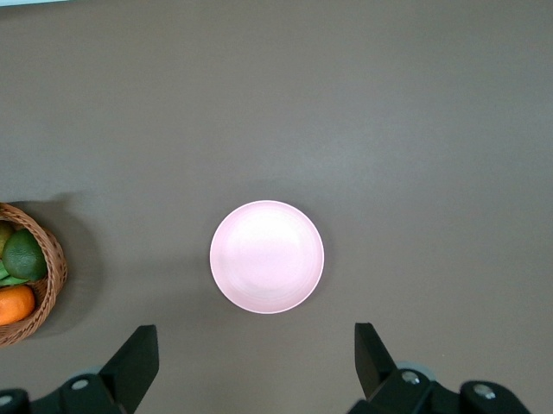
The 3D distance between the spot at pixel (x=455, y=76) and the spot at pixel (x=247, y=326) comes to 581 millimetres.
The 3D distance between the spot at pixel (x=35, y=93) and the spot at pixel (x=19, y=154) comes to 115 millimetres.
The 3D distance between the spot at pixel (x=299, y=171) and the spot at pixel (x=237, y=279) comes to 222 millimetres.
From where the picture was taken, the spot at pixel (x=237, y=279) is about 595 millimetres away.
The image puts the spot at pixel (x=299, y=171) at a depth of 595 millimetres.
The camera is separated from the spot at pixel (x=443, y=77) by 587 millimetres.
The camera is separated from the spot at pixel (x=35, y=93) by 600 millimetres.
